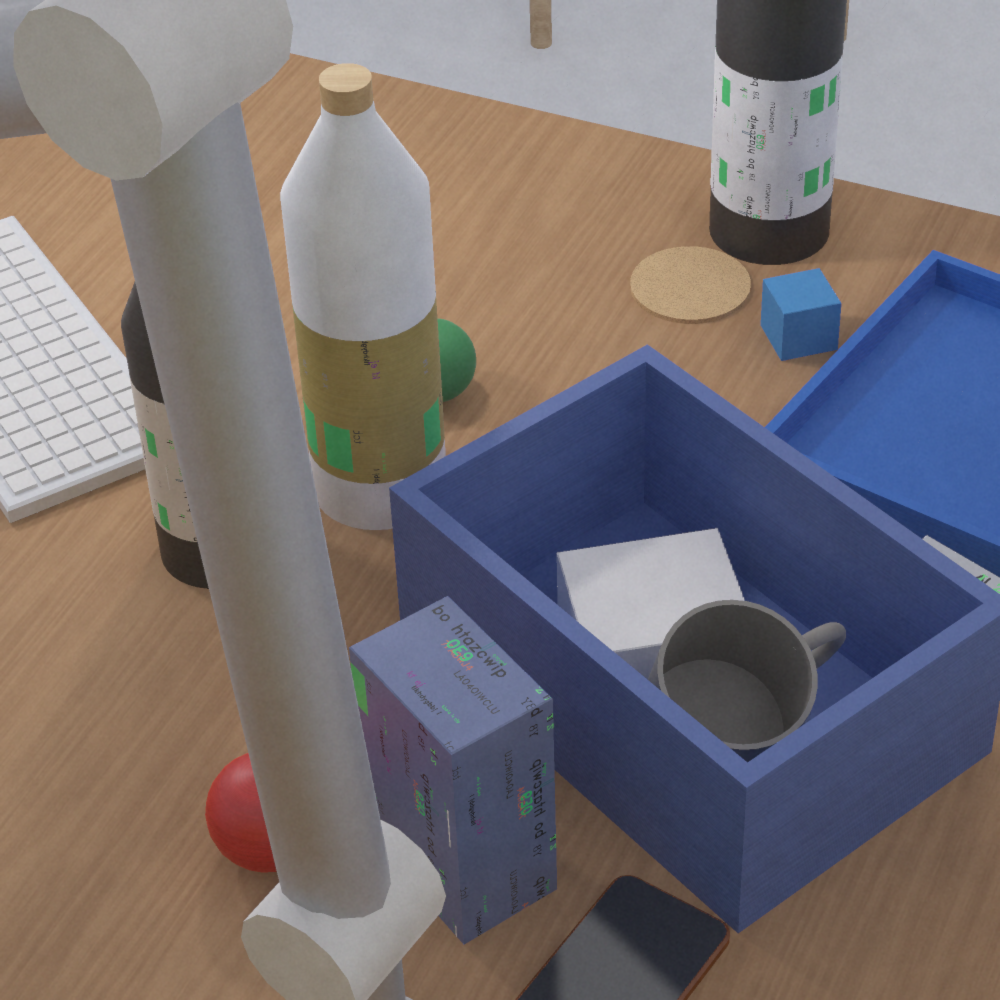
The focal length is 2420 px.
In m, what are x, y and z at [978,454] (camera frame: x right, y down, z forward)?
(0.313, -0.030, 1.584)

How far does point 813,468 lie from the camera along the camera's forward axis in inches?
55.28

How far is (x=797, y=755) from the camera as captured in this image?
4.085 feet

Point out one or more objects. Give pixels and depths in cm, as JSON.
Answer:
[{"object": "coaster", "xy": [690, 285], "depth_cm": 172.5}, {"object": "box", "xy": [461, 761], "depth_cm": 121.2}]

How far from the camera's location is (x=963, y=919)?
1.311 meters

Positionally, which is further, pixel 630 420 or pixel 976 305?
pixel 976 305

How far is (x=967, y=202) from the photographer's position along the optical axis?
285.4 cm

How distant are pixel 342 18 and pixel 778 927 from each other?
2110 mm

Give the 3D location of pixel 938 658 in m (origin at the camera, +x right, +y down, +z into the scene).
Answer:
(0.234, 0.084, 1.291)

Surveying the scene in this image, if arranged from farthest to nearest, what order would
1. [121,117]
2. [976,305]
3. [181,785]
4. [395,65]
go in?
[395,65] → [976,305] → [181,785] → [121,117]

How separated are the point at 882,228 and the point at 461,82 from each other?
138.5cm

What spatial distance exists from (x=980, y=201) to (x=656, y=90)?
1.472 ft

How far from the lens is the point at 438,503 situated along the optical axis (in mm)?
1421

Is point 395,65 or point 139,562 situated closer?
point 139,562

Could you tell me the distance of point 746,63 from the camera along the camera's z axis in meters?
1.641

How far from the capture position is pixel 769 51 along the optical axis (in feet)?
5.338

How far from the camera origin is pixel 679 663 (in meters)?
1.385

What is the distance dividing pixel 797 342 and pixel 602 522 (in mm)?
218
